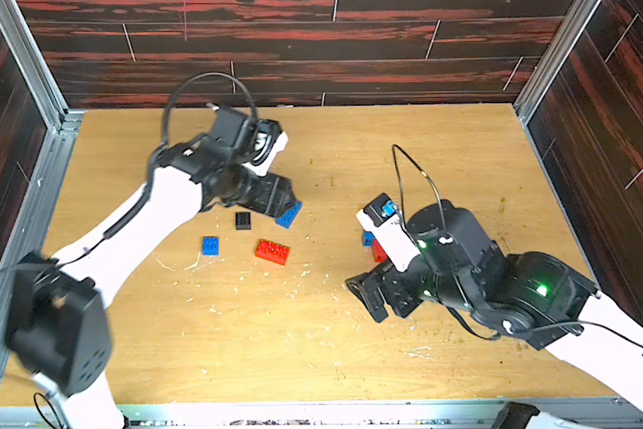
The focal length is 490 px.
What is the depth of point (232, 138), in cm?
66.1
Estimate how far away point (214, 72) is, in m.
1.156
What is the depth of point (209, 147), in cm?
67.1
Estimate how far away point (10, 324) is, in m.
0.475
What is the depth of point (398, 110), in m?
1.251
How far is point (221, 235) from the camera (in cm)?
101.9
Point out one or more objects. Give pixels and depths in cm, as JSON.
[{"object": "red long lego", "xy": [267, 250], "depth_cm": 96.7}]
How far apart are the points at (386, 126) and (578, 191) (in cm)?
43.3
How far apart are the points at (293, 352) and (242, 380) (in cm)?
10.2
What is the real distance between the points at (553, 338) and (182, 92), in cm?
56.4
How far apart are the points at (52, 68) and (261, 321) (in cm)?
76.6
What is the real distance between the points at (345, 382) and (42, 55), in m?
0.946
